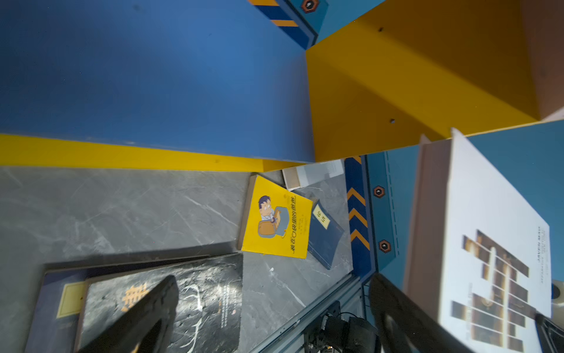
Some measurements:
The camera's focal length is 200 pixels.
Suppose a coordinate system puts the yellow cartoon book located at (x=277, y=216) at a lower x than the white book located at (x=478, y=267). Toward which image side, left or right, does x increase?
right

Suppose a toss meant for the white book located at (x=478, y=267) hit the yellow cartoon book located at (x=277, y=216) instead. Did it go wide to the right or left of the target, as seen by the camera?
left

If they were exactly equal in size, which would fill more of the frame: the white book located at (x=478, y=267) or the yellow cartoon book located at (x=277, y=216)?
the white book

